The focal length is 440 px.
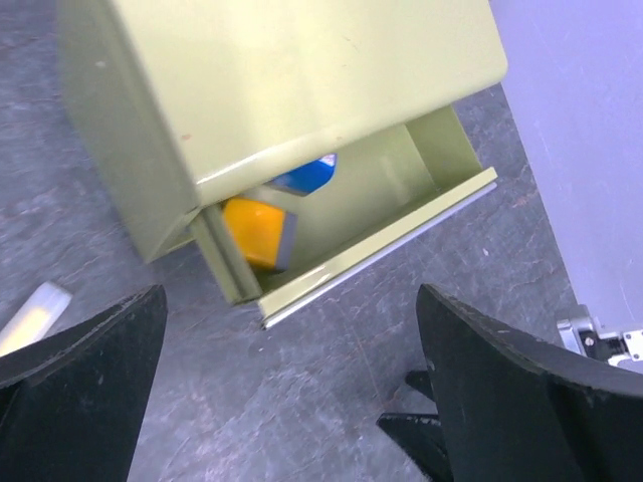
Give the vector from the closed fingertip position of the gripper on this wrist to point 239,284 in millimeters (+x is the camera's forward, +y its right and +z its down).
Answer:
(109, -39, 7)

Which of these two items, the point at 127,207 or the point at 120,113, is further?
the point at 127,207

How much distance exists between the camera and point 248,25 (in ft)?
0.71

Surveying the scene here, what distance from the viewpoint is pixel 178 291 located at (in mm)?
354

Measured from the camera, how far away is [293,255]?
0.32 meters

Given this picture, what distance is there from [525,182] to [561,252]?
0.366 ft

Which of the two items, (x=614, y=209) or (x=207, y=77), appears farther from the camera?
(x=614, y=209)

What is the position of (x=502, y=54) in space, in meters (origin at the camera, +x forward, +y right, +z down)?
(0.338, 0.138, -0.142)

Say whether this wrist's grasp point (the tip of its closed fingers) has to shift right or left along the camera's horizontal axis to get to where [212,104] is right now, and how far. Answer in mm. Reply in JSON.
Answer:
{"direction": "left", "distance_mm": 41}

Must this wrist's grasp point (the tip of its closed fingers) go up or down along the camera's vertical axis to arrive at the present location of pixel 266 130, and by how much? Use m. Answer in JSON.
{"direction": "up", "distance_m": 0.075}

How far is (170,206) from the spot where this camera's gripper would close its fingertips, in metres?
0.12

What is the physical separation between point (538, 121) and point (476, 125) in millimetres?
130

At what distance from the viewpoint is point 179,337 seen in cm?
34.6

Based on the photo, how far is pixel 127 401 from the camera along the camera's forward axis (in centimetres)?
11.1

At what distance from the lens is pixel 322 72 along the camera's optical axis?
240mm

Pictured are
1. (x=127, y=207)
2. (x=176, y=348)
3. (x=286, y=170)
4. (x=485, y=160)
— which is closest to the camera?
(x=286, y=170)

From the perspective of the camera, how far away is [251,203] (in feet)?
0.97

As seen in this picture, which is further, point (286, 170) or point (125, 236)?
point (125, 236)

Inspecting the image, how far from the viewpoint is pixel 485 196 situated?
0.57 m

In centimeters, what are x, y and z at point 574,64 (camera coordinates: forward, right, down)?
(61.0, 34.4, -24.1)

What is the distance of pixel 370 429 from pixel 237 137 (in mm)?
319

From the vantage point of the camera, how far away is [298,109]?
0.756 ft

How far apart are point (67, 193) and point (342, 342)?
0.27 metres

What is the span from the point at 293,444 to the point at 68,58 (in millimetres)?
339

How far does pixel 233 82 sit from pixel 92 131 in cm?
14.9

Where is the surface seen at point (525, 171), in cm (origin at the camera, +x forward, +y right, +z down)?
(63.2, 28.9, -9.9)

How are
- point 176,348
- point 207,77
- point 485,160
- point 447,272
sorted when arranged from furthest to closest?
point 485,160, point 447,272, point 176,348, point 207,77
